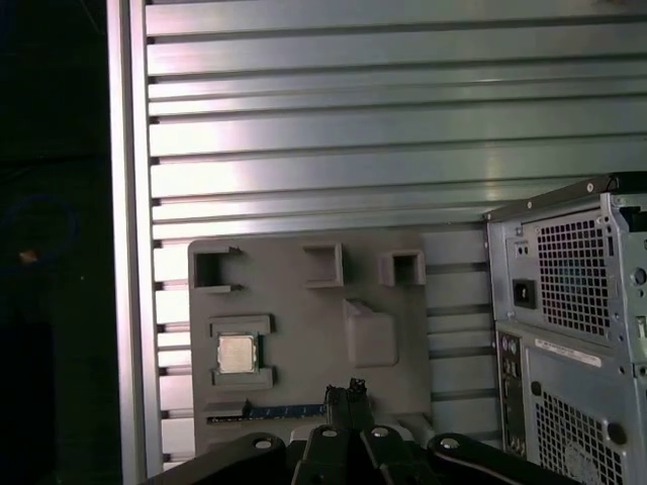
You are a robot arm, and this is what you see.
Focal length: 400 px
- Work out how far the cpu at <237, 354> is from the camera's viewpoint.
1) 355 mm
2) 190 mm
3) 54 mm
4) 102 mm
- 1
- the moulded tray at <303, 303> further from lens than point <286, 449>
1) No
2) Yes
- 2
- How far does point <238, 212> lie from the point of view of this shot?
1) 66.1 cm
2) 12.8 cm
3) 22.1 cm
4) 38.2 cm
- 4
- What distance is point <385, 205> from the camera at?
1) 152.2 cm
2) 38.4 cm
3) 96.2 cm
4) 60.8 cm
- 2
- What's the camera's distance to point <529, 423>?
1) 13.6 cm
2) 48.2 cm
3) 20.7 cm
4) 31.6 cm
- 4
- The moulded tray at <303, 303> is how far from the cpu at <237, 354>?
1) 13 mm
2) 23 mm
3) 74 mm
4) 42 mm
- 3
